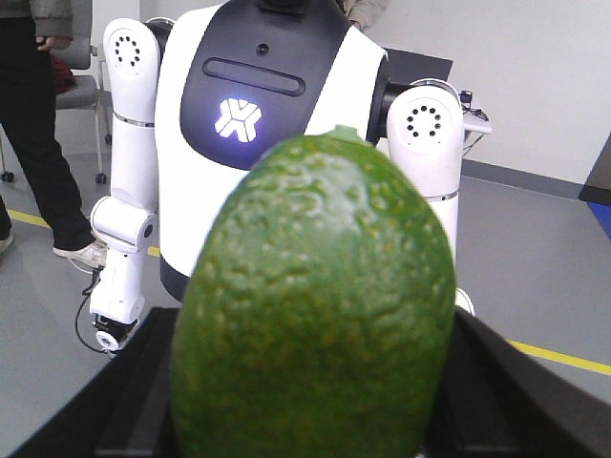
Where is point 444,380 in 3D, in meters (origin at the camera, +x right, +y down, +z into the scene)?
(0.028, 0.033, 0.093)

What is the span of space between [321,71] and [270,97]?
0.071 m

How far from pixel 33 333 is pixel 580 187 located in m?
3.389

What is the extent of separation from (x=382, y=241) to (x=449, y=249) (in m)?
0.021

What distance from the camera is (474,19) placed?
3018 mm

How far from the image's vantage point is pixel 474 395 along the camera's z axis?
89 mm

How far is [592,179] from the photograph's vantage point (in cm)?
329.2

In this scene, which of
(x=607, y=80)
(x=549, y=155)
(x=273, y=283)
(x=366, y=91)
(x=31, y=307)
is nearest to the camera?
(x=273, y=283)

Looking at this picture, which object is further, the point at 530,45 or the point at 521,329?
the point at 530,45

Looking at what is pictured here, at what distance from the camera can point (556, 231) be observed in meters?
2.926

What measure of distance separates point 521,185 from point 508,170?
16.0 centimetres

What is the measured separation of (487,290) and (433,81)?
1.887m

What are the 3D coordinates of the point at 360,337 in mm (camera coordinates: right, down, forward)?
(10, 22, 82)

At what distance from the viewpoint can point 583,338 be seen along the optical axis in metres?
2.089

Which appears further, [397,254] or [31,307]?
[31,307]

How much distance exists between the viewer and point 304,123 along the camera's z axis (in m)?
0.571

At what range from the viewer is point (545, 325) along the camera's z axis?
212.9 cm

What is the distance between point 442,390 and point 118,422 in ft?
0.194

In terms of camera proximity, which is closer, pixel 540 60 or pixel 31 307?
pixel 31 307

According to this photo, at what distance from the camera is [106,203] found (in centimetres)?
81.4

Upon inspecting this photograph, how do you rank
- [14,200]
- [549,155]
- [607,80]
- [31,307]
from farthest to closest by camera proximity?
[549,155] → [607,80] → [14,200] → [31,307]

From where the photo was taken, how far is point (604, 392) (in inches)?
71.83

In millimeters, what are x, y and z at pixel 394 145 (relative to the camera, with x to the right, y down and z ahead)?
(119, -89, 617)
